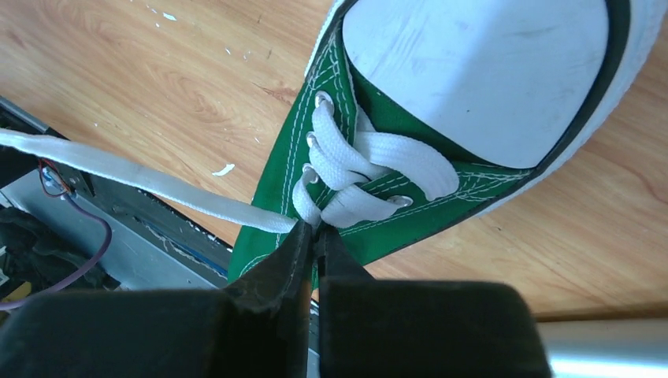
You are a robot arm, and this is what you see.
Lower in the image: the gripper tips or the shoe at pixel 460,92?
the gripper tips
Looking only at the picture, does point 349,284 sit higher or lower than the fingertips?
lower
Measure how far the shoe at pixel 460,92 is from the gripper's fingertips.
0.086 m
